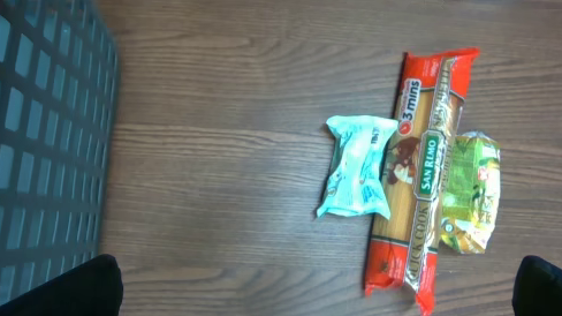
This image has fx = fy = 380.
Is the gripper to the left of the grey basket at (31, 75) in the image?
No
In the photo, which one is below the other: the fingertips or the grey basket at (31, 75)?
The fingertips
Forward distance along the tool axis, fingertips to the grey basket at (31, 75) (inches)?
7.1 inches
